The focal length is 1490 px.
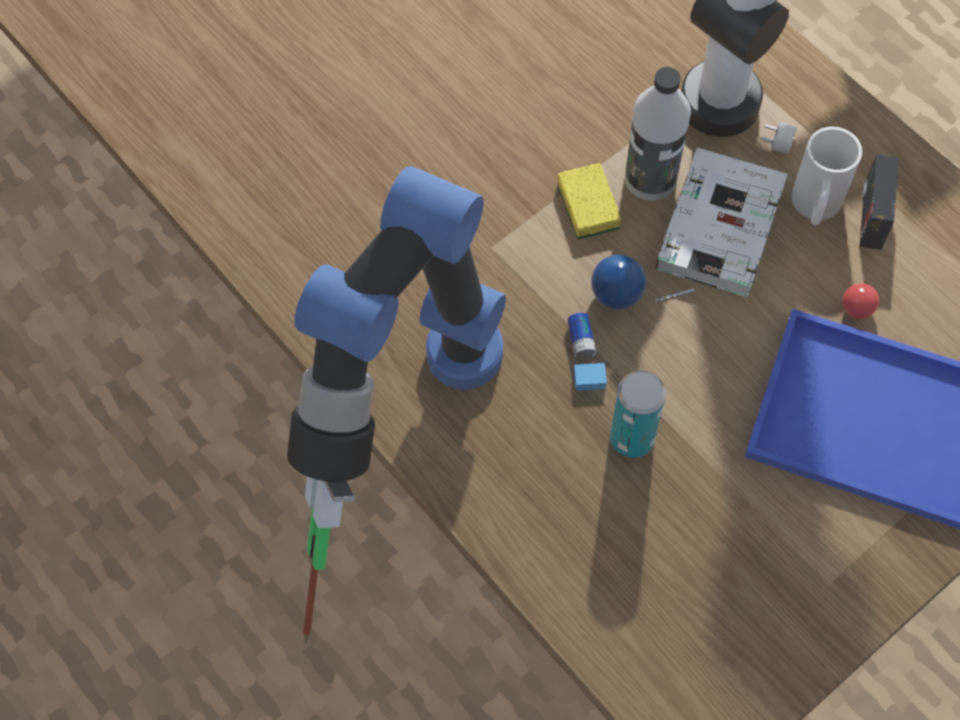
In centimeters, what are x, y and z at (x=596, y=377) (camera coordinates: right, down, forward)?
(13.9, 2.1, 177.1)

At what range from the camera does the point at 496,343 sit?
1.772 metres

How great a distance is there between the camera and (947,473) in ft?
5.666

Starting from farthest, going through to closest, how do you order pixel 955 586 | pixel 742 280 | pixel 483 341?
1. pixel 955 586
2. pixel 742 280
3. pixel 483 341

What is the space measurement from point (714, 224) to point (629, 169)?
12.7cm

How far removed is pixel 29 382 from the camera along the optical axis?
281.6 centimetres

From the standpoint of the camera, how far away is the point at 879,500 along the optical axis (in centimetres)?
171.1

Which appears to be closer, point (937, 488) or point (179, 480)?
point (937, 488)

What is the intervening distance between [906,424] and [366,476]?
47.66 inches

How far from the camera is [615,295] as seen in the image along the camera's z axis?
178.0cm

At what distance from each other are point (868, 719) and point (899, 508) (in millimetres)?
938

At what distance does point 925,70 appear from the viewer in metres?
3.109

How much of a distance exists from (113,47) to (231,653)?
1095mm

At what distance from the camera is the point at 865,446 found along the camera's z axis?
5.718 ft

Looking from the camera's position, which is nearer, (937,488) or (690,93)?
(937,488)

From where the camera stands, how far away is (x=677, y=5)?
203.4 cm

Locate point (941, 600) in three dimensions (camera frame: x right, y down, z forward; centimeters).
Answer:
(81.0, 42.2, 261.1)

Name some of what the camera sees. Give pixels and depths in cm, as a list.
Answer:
- pen (310, 601): 156.9 cm
- sponge (589, 201): 186.8 cm
